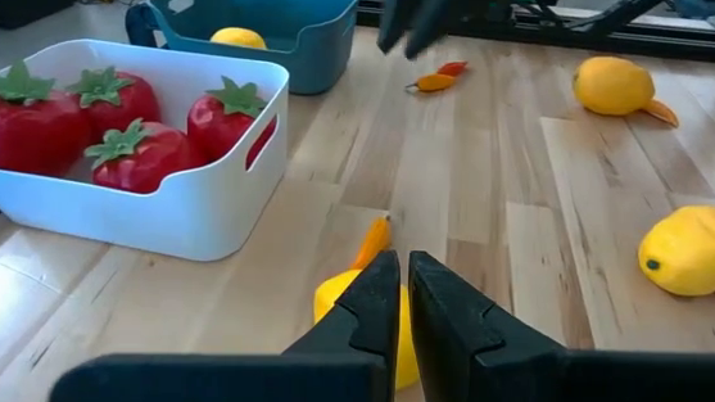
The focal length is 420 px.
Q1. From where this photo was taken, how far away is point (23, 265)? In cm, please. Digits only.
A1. 27.0

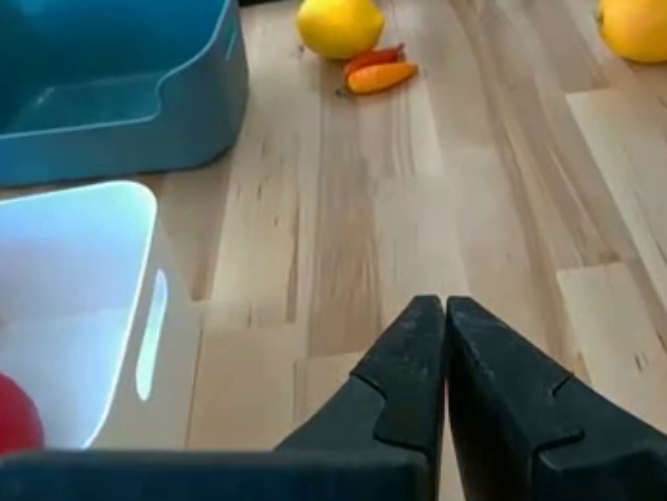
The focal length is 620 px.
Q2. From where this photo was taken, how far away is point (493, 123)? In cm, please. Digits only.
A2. 38.9

